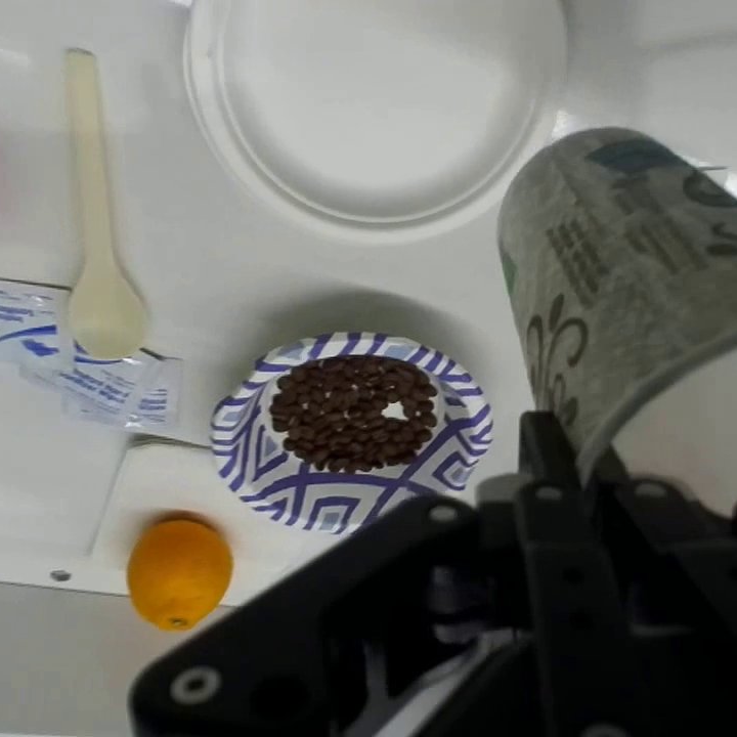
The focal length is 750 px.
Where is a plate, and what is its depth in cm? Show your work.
Pixel: (379, 102)
Endpoints: (198, 117), (542, 117)
Apparent span = 542 - 198 = 344 px
True span ≈ 14.2 cm
Distance from the camera = focal length × true span / apparent span = 750 × 14.2 / 344 = 31.0 cm
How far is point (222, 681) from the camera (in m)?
0.086
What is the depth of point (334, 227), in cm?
34.4
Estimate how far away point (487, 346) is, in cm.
41.0
